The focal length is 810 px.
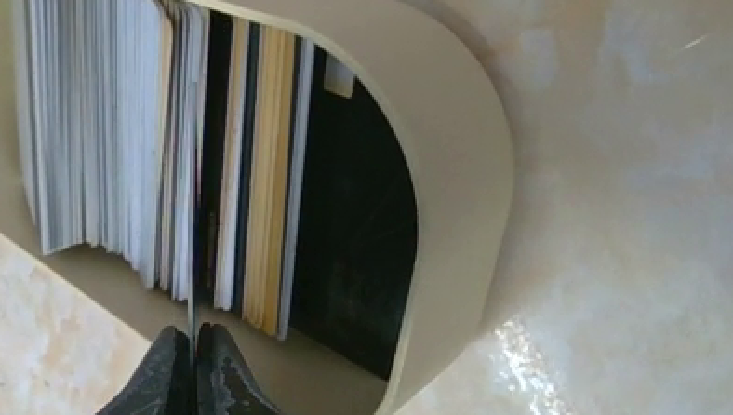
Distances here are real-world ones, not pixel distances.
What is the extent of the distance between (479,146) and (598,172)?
27 millimetres

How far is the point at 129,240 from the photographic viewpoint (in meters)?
0.231

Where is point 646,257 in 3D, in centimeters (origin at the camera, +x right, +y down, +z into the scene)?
(5.6, 1.0, 17.6)

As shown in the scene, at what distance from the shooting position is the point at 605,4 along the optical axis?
16.6 centimetres

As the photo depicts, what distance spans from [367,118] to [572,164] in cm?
4.5

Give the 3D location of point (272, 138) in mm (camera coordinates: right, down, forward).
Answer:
(-23, -17, 195)

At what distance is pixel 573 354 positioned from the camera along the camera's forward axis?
19.2 cm

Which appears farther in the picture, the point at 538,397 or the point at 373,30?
the point at 538,397

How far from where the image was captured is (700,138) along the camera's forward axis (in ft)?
0.535

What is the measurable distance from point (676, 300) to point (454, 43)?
0.226 feet

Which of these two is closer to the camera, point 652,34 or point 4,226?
point 652,34

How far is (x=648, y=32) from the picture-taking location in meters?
0.163

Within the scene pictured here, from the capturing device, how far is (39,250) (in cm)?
24.5

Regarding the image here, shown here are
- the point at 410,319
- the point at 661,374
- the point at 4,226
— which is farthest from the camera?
the point at 4,226

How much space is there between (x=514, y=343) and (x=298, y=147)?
0.069 meters

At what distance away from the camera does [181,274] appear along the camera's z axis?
22.1 cm

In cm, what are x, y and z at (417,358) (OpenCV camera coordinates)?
(1.0, 3.1, 17.2)

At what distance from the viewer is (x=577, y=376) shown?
194mm

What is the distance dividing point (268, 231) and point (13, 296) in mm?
210

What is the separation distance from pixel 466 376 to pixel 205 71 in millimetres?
102

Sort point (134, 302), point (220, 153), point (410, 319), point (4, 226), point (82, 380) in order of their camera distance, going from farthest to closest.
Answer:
point (82, 380)
point (4, 226)
point (134, 302)
point (220, 153)
point (410, 319)

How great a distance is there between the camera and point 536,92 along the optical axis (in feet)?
0.585
